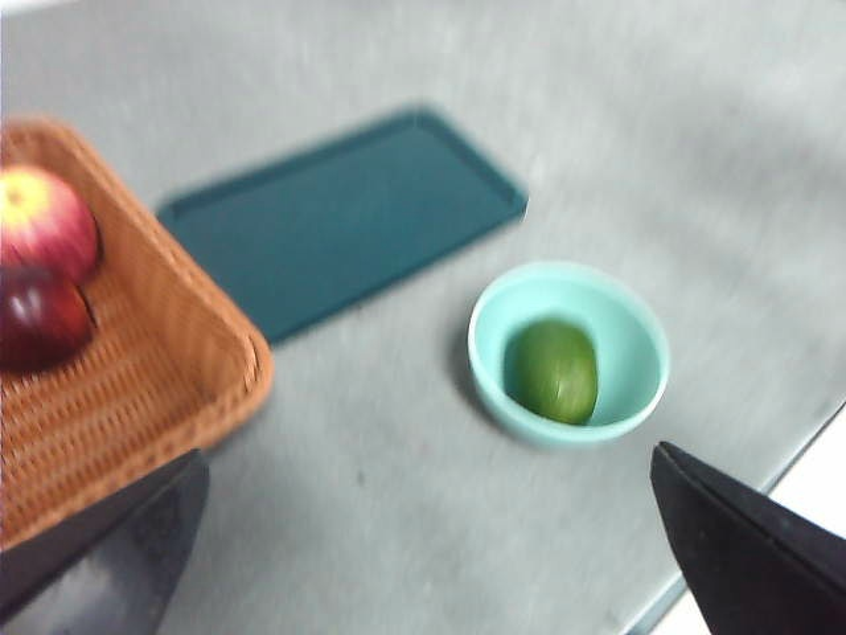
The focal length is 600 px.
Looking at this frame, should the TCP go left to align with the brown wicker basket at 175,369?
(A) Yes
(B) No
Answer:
A
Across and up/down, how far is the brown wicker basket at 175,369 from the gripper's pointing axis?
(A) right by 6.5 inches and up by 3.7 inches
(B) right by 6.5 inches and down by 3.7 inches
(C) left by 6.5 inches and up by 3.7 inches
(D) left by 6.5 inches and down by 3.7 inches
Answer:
D
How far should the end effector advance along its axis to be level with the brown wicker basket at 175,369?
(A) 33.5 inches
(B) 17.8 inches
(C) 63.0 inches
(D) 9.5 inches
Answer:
D
